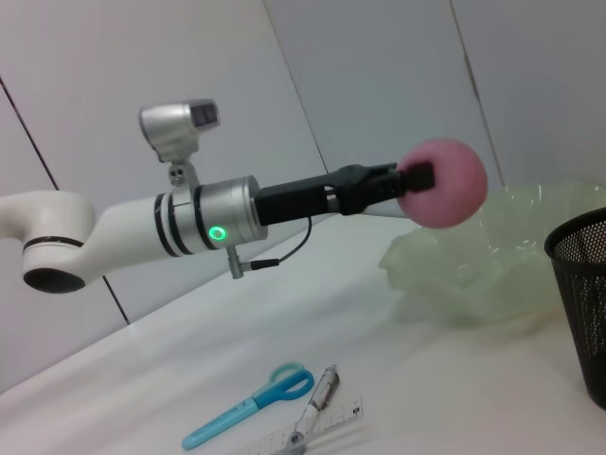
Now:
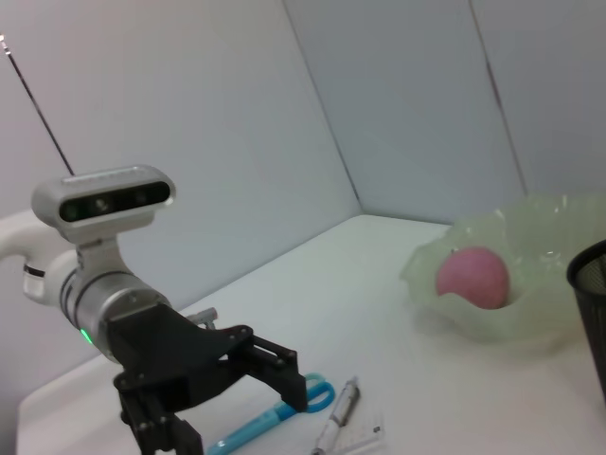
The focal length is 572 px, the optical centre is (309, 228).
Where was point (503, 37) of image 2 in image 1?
[479, 29]
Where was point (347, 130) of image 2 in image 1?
[325, 128]
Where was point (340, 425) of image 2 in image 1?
[319, 409]
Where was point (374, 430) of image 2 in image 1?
[354, 411]
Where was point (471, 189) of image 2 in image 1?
hidden
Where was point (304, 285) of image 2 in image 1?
[282, 281]
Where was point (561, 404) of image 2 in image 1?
[540, 381]
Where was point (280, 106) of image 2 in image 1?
[259, 104]
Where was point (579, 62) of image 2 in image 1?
[554, 51]
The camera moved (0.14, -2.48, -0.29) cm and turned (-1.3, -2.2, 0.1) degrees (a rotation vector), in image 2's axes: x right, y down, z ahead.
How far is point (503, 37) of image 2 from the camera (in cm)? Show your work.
In image 1: (479, 29)
Lens distortion: small
Corrected for the turn = (479, 29) rotated by (1.3, 2.2, -0.1) degrees = (504, 11)
Parallax in y = 11 - 37 = -26 px
Pixels from centre = 11 - 228 = -217 px
Depth = (focal length * move down - pixels from centre * move ahead) / parallax = (572 * (-2.48) - (-217) * (-0.29)) / (-26) = (-1418.56 - 62.93) / (-26) = -1481.49 / (-26) = 57.0 cm
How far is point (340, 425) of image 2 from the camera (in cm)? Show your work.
In image 1: (319, 409)
Lens distortion: small
Corrected for the turn = (319, 409) rotated by (1.3, 2.2, -0.1) degrees = (341, 395)
Parallax in y = 395 - 425 = -30 px
Pixels from centre = 395 - 228 = 167 px
Depth = (focal length * move down - pixels from centre * move ahead) / parallax = (572 * (-2.48) - 167 * (-0.29)) / (-30) = (-1418.56 - (-48.43)) / (-30) = -1370.13 / (-30) = 45.7 cm
